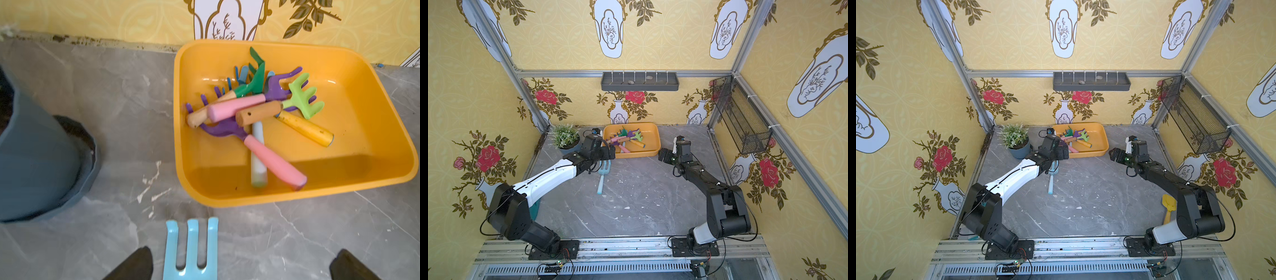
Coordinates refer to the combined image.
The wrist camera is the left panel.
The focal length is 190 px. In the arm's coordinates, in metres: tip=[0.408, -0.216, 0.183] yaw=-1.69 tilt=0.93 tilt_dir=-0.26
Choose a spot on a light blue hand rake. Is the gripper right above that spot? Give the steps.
Light blue hand rake: pixel (190, 275)
Where the gripper would land: (213, 253)
Gap right in the image: about -0.028 m
Gap up in the image: about -0.022 m
Image right, in the arm's axes = (cos(yaw), sin(yaw)) = (cos(-1.69), sin(-1.69)) = (-0.119, -0.993)
Image up, in the arm's axes = (-sin(yaw), cos(yaw)) = (0.993, -0.119)
Move = gap right * image right + gap up * image up = -0.028 * (-0.119, -0.993) + (-0.022) * (0.993, -0.119) = (-0.019, 0.030) m
Goal = tip + move = (0.408, -0.216) + (-0.019, 0.030) = (0.389, -0.186) m
Length of the move = sqrt((-0.019)^2 + 0.030^2) = 0.036 m
Lined up (within 0.02 m)? 0.036 >= 0.02, so no
